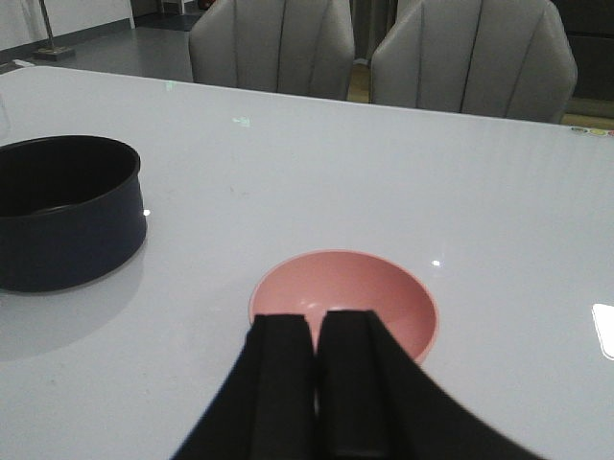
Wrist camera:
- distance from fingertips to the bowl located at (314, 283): 27.7 cm
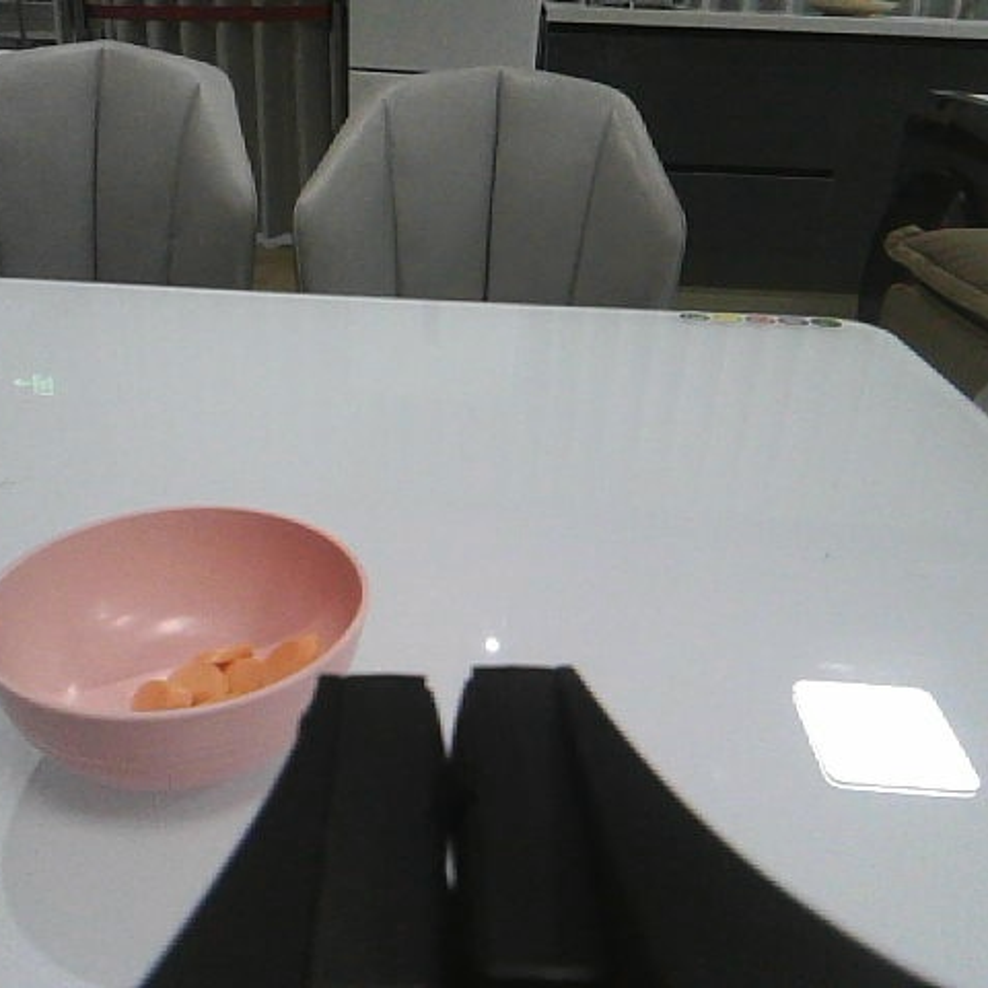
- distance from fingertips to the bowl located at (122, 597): 28.6 cm
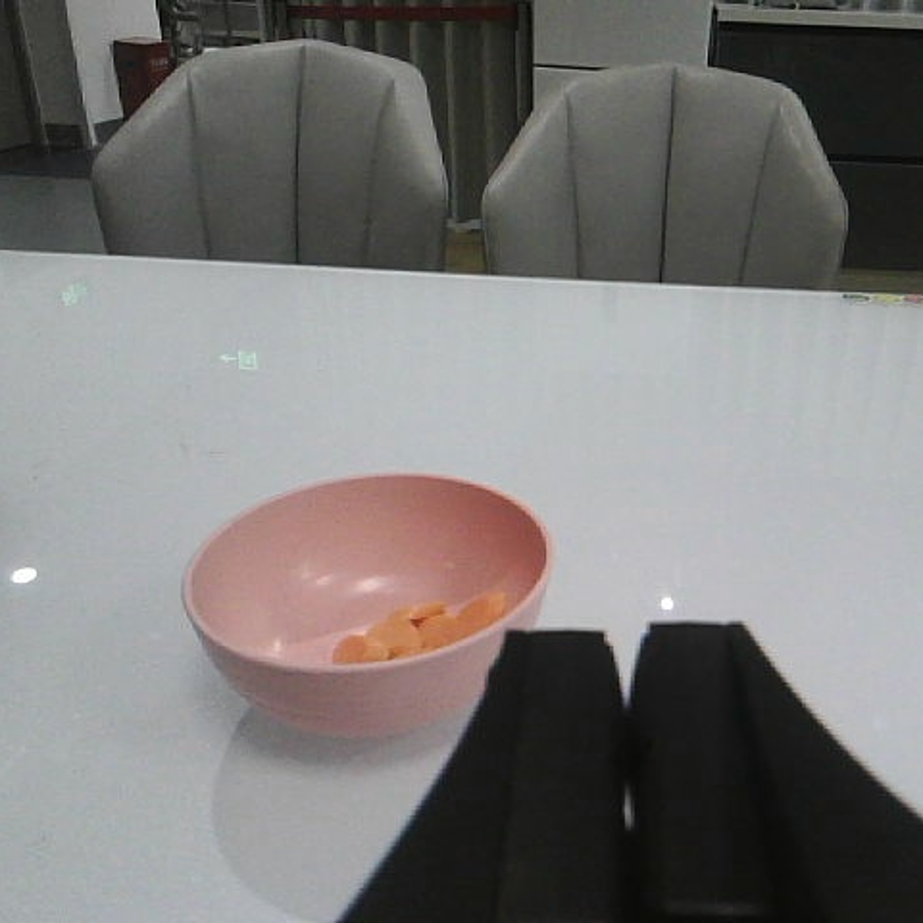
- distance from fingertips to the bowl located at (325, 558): 28.7 cm
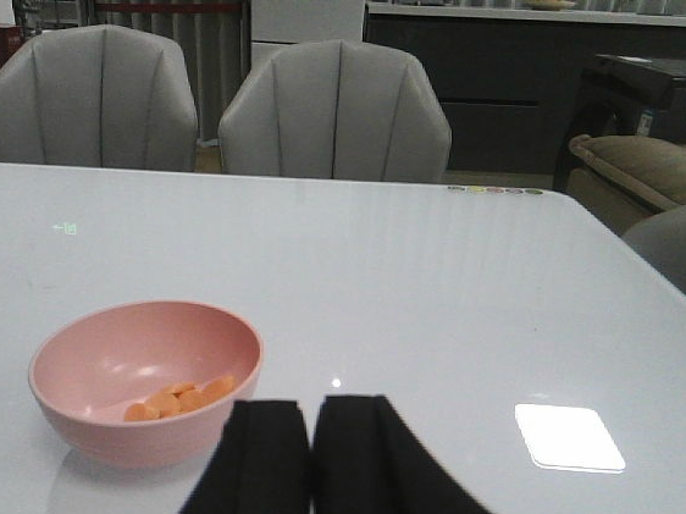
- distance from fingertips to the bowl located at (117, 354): 28.4 cm
